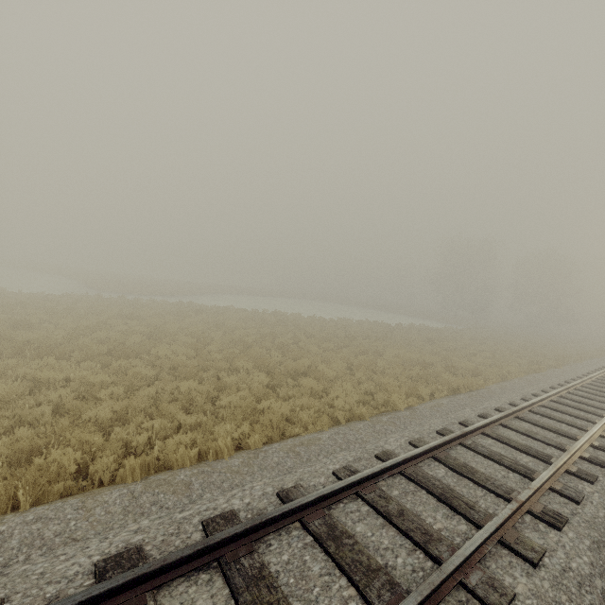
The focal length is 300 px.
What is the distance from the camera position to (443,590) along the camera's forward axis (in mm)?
3174

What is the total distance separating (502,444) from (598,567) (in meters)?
2.97

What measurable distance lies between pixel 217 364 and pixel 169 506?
6.74 meters

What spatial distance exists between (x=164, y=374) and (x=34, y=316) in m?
9.17

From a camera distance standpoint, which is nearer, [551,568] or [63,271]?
[551,568]

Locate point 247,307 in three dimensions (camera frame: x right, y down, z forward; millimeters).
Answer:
(-6233, 586, 34094)

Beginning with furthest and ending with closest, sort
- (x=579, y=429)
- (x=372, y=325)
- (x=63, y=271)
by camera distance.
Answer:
(x=63, y=271) → (x=372, y=325) → (x=579, y=429)

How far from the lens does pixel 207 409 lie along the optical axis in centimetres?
778

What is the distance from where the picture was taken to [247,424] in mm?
6512

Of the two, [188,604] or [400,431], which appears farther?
[400,431]

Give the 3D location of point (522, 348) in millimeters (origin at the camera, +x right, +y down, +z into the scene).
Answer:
(17926, 3739, 24672)

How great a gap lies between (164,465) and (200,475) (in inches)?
44.9

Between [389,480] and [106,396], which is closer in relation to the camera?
[389,480]

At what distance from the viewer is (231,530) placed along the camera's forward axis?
11.1 feet

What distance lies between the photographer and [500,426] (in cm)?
777

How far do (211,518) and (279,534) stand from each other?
863 mm

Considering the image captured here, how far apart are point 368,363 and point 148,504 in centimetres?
1016

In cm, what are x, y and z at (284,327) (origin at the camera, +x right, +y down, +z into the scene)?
(-121, 164, 1981)

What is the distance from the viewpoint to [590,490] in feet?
17.9

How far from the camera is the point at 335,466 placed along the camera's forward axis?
5215 millimetres

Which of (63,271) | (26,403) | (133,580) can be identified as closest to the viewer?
(133,580)
